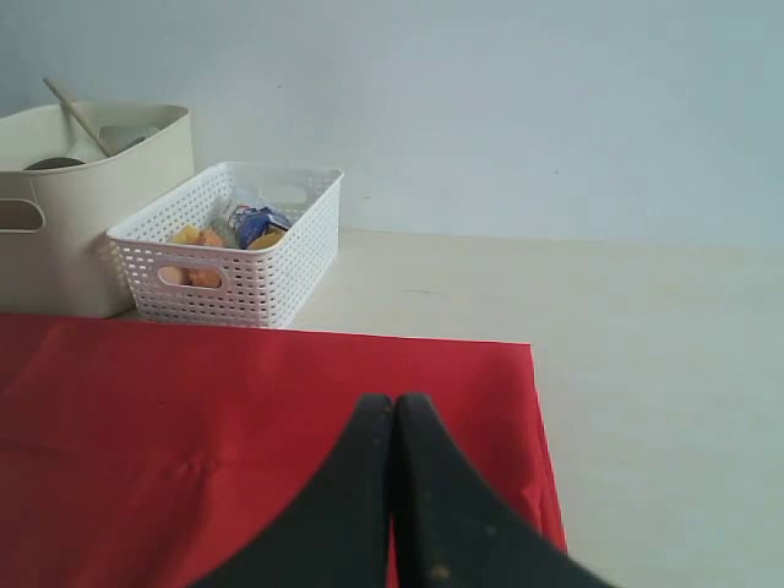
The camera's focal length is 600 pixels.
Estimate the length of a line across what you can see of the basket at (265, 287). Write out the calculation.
True span ≈ 22.5 cm
Edge pixels: (109, 237), (336, 250)
Span in the image = sqrt((336 - 109)^2 + (250 - 237)^2) = 227 px
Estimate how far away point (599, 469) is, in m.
0.384
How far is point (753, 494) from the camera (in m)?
0.367
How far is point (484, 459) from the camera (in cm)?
37.4
